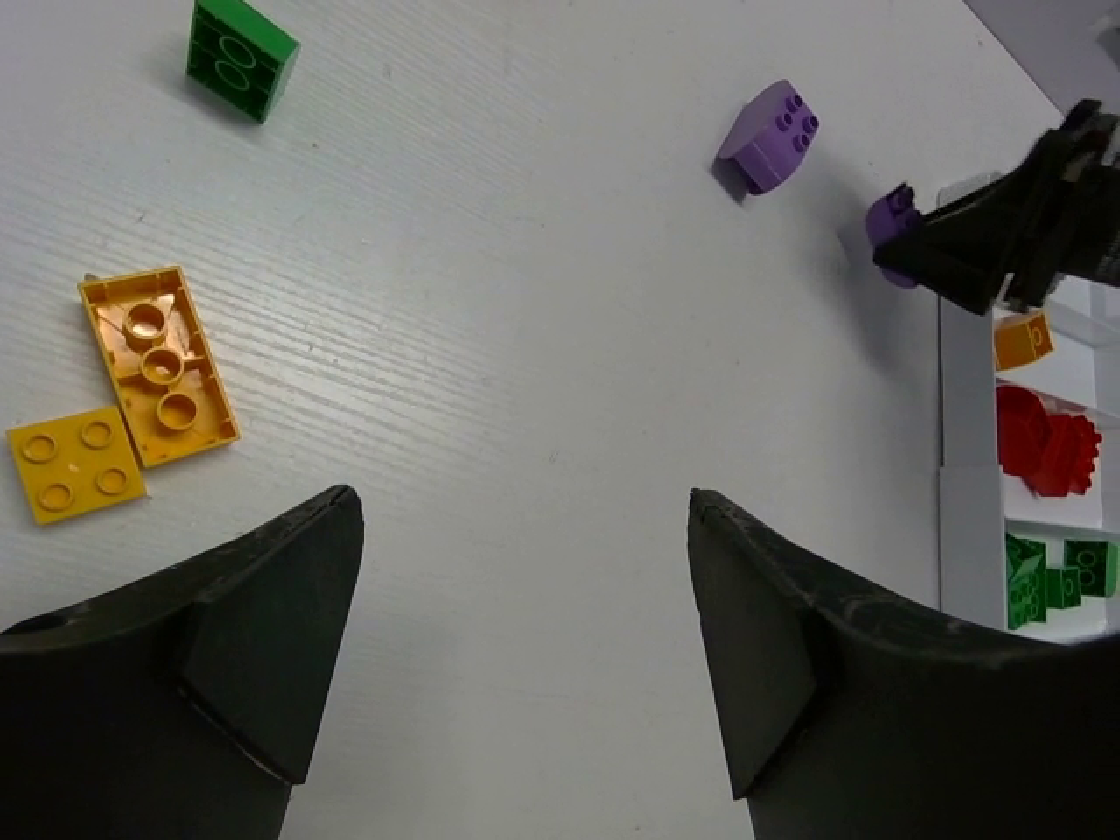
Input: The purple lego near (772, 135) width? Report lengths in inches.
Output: 2.0 inches
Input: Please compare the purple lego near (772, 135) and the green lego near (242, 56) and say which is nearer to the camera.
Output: The green lego
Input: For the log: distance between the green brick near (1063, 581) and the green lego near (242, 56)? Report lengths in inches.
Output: 25.7 inches
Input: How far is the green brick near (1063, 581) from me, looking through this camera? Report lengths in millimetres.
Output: 543 millimetres
